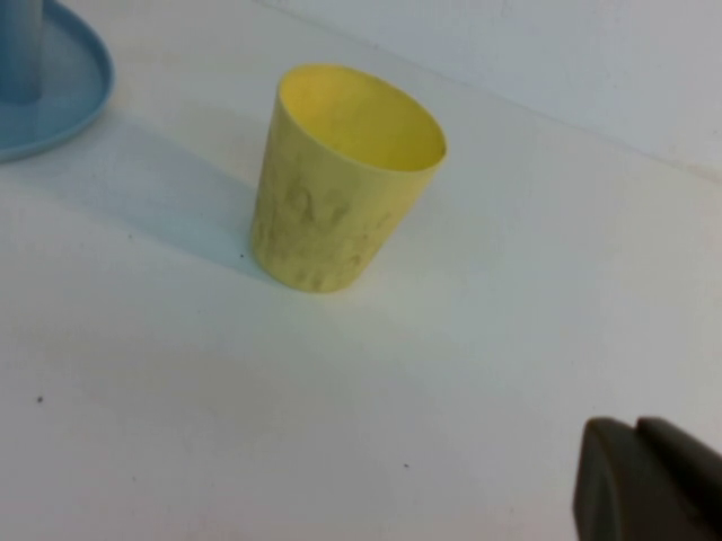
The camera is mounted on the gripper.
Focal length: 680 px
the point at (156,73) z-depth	41.1 cm.
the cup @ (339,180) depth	27.2 cm.
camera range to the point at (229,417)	26.8 cm.
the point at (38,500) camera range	22.1 cm.
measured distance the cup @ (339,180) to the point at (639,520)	20.5 cm.
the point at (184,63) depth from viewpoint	43.1 cm.
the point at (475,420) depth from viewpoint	31.6 cm.
